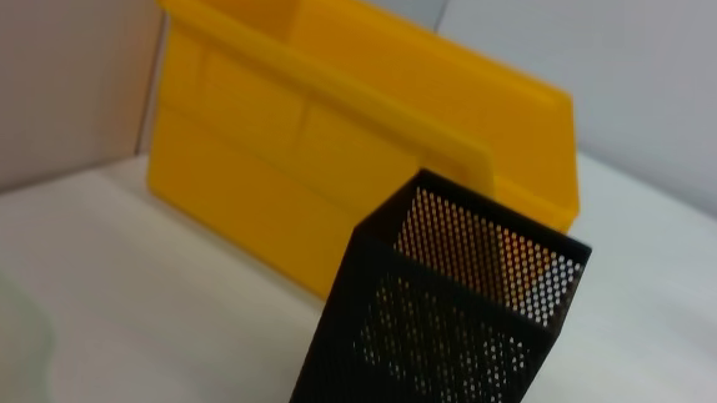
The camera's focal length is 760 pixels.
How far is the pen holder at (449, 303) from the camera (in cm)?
24.4
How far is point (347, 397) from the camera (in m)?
0.268
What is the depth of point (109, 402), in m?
0.296
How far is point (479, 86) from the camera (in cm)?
43.9
